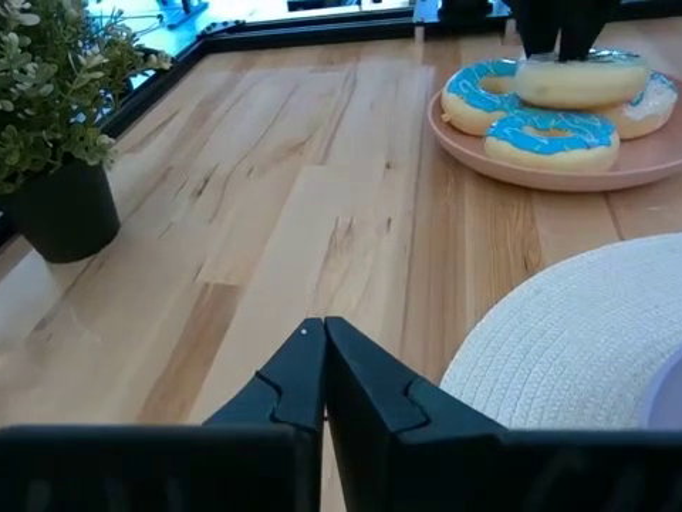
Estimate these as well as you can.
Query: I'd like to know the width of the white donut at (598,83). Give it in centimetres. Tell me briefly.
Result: About 3.0 cm.
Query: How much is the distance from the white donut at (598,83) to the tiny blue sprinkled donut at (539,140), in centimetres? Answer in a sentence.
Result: It comes to 5.3 cm.
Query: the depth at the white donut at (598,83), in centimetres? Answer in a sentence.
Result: I'd say 29.8 cm.
